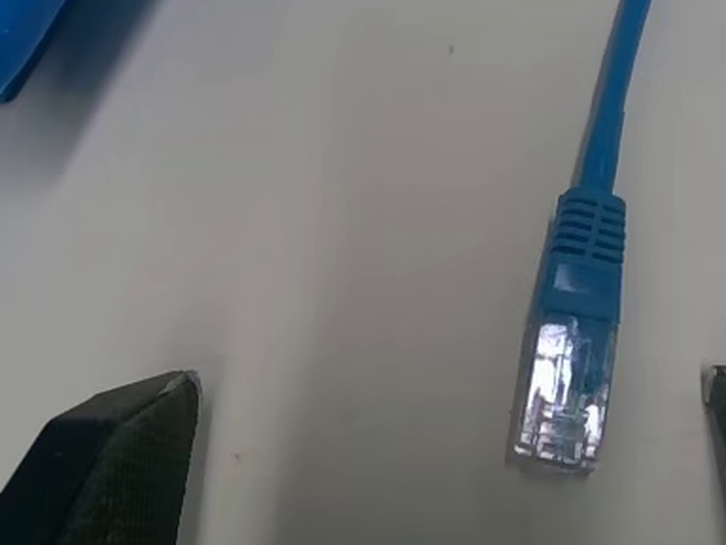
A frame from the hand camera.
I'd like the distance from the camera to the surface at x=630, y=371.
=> 100mm
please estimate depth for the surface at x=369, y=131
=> 121mm
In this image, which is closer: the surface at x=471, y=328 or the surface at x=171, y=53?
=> The surface at x=471, y=328
